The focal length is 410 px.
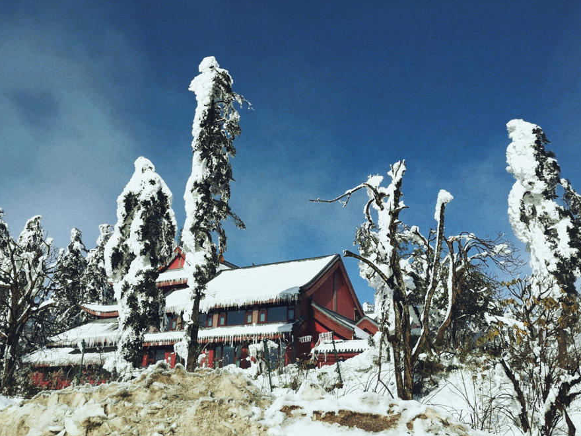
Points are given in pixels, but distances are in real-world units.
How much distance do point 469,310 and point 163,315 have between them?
12959 millimetres

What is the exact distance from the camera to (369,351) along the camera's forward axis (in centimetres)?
1659

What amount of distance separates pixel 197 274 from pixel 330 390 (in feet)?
25.6

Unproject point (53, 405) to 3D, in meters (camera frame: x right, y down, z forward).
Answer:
(-3.54, 2.80, 6.02)

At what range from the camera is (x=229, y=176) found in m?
17.5

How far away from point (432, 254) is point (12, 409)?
777cm

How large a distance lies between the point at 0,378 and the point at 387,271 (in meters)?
15.7

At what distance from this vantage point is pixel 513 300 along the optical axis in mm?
8072

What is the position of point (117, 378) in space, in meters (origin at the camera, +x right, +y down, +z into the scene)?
(-5.98, 5.52, 13.99)

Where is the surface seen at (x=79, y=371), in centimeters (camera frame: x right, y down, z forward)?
(-671, 488, 1286)

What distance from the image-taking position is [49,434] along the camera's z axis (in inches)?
189

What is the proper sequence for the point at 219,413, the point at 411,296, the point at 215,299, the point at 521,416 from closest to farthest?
the point at 219,413
the point at 521,416
the point at 411,296
the point at 215,299

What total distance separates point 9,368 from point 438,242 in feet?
50.4

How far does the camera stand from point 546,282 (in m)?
15.7

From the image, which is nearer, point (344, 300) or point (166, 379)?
point (166, 379)

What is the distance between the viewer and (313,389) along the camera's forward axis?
20.9ft

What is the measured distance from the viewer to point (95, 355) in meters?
26.9

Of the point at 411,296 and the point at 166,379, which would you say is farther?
the point at 411,296

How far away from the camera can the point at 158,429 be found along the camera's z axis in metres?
4.96

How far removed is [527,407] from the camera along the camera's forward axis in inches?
294

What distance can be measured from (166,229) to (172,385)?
36.6 feet

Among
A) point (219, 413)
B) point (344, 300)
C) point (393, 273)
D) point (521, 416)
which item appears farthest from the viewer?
point (344, 300)
